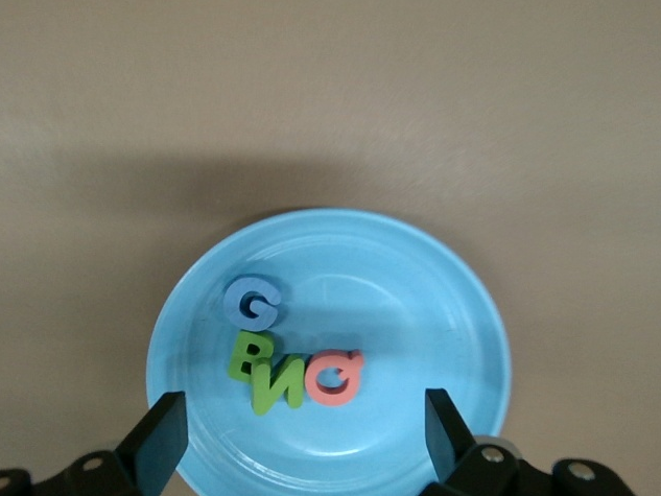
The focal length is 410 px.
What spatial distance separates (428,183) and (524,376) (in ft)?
0.436

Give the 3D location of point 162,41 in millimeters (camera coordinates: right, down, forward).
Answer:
(-87, -107, 208)

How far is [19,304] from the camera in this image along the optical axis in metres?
0.231

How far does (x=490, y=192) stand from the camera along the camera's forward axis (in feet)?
0.738

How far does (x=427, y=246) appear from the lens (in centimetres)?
20.9

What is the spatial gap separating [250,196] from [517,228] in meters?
0.152

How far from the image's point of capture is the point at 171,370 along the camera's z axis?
0.732 feet

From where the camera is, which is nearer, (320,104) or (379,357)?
(320,104)

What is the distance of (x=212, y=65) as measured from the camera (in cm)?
21.1

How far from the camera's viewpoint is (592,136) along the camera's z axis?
0.721 ft

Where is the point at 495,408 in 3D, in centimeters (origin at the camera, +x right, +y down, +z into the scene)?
(9.1, 8.9, 22.1)

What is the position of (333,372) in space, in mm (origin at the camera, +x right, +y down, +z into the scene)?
(2, 73, 237)

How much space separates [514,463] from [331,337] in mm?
143

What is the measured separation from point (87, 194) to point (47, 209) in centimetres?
2.4

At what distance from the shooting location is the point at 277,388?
227 mm

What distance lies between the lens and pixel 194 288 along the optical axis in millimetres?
213

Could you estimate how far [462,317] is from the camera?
224 mm

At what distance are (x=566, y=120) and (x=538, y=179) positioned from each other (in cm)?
3.4

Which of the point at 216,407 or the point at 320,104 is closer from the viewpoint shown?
the point at 320,104

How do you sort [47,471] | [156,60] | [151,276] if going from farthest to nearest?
1. [47,471]
2. [151,276]
3. [156,60]

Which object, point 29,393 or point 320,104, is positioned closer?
point 320,104

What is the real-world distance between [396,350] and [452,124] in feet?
0.430

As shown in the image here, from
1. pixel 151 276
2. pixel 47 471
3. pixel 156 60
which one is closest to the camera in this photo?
pixel 156 60
